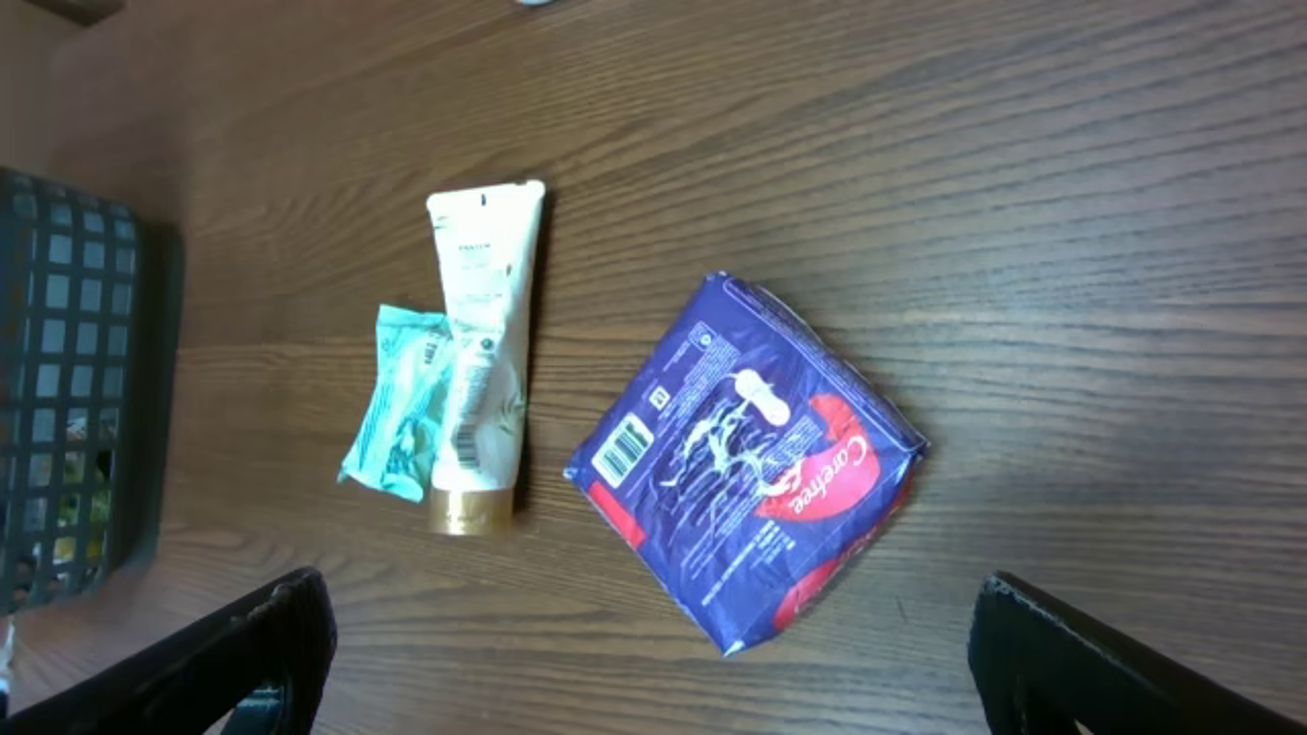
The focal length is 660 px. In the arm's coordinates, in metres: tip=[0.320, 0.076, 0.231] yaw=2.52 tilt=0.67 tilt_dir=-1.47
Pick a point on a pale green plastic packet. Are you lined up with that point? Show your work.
Pale green plastic packet: at (389, 462)
Where the gripper would land, going straight down: (870, 478)
Error right in the image ≈ -0.285 m
Error up in the image ≈ -0.010 m (as if seen from straight overhead; perspective puts the point's pixel above the landing spot)
Image right, in the arm's axes = (cos(yaw), sin(yaw)) = (cos(2.52), sin(2.52)) = (-0.813, 0.582)
Image up, in the arm's axes = (-sin(yaw), cos(yaw)) = (-0.582, -0.813)
Move = error right × image right + error up × image up = -0.285 × (-0.813, 0.582) + (-0.010) × (-0.582, -0.813) = (0.238, -0.158) m
Goal = tip + move = (0.320, 0.076) + (0.238, -0.158) = (0.558, -0.082) m
Length of the move = √(0.238² + (-0.158)²) = 0.286 m
Lined up (within 0.02 m)? 0.286 ≥ 0.02, so no
